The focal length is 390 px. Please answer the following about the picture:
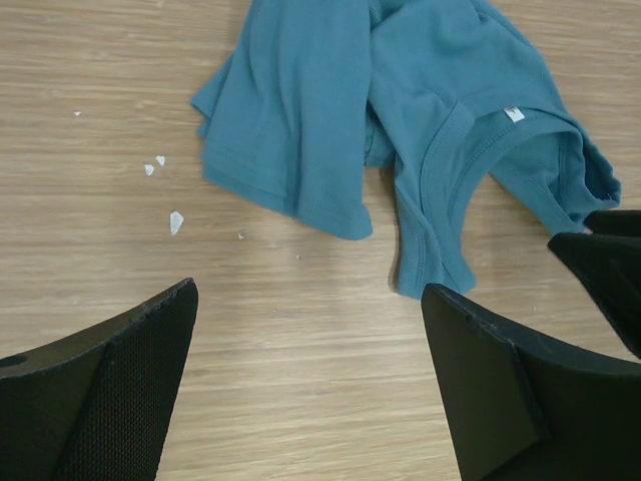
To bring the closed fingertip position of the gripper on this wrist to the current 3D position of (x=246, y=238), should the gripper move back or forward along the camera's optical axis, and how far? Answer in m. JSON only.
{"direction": "forward", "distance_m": 0.140}

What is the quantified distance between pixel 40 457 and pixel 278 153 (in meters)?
0.227

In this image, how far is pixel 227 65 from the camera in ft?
0.900

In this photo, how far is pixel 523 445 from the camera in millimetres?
80

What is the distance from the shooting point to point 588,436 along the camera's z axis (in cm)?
6.3

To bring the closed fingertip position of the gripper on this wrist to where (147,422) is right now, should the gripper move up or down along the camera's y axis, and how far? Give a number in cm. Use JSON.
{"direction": "down", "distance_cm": 3.0}

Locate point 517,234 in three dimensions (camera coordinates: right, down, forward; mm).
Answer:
(165, -6, 330)

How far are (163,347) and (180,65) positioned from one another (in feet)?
0.765

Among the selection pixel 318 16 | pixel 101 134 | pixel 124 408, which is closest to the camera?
pixel 124 408

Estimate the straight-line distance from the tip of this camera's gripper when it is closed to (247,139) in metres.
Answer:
0.152

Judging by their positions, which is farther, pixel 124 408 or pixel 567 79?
pixel 567 79

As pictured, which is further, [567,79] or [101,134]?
[567,79]

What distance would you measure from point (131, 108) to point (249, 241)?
4.88 inches

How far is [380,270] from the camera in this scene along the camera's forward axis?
0.308 meters

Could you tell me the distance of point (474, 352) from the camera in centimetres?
10.3

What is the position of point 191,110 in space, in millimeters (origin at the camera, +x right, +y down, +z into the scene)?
(-93, -95, 281)

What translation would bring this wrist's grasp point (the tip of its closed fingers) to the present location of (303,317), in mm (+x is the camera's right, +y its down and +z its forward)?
(-10, 38, 148)

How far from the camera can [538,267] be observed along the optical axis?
33.4 centimetres

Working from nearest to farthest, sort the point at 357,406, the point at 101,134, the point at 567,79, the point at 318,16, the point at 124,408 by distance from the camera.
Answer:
1. the point at 124,408
2. the point at 318,16
3. the point at 101,134
4. the point at 357,406
5. the point at 567,79

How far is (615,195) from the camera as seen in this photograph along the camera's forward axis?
11.99 inches

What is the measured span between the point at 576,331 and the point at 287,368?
254 mm

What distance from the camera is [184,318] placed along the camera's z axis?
13.5 cm

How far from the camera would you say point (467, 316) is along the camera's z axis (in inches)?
4.23

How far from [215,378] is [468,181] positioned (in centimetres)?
24.7

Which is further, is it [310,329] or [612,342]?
[612,342]

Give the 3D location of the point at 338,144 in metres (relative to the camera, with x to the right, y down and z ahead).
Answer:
(0.011, -0.064, 0.258)

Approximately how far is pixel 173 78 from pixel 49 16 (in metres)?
0.088
